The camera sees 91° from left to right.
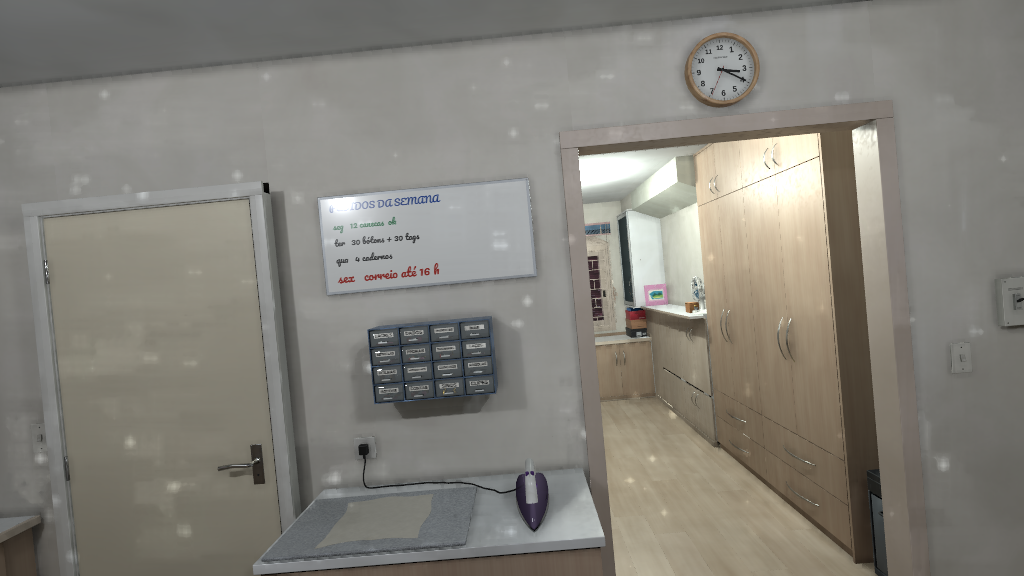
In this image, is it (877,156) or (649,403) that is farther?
(649,403)

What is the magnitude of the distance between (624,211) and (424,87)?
460.0cm

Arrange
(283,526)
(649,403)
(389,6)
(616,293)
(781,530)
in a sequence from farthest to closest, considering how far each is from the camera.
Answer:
(616,293)
(649,403)
(781,530)
(283,526)
(389,6)

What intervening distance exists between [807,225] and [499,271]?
6.051 ft

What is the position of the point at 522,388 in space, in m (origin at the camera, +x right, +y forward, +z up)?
(0.041, 1.965, -0.392)

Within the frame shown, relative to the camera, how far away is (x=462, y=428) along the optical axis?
6.469 ft

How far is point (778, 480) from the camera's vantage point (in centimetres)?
332.2

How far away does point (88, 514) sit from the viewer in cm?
189.6

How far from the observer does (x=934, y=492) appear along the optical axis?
76.54 inches

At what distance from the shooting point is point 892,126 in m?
1.914

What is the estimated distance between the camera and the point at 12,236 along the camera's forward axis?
6.533ft

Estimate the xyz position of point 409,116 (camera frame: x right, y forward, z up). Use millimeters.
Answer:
(-398, 1957, 666)

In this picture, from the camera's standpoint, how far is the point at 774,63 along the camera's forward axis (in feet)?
6.333

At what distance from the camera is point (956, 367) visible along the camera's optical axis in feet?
6.324

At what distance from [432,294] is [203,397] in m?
0.929

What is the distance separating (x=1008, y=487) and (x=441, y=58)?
2741 millimetres

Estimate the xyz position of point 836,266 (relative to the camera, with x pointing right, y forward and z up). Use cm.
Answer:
(164.5, 255.5, 10.9)

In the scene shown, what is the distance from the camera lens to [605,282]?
677.1 cm

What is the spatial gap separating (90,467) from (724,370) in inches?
155.62

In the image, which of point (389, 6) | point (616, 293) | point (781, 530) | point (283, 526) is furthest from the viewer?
point (616, 293)

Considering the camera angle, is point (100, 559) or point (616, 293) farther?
point (616, 293)

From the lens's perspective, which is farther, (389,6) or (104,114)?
(104,114)

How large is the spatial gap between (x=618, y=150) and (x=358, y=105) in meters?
1.044
